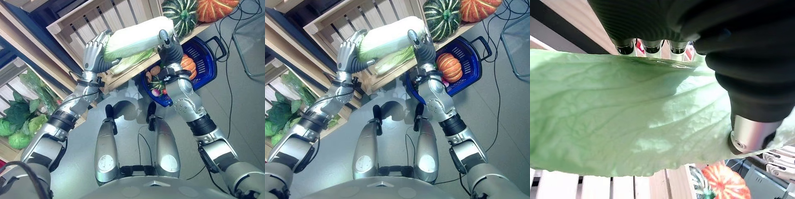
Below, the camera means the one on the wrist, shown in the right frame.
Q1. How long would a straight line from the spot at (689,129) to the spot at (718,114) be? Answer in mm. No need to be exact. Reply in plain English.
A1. Around 28 mm, point to point.

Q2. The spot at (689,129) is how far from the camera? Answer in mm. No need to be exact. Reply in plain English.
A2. Looks like 101 mm.

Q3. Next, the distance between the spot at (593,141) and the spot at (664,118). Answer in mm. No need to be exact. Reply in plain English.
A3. approx 52 mm

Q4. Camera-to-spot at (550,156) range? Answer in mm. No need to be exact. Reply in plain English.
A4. 83 mm or so.

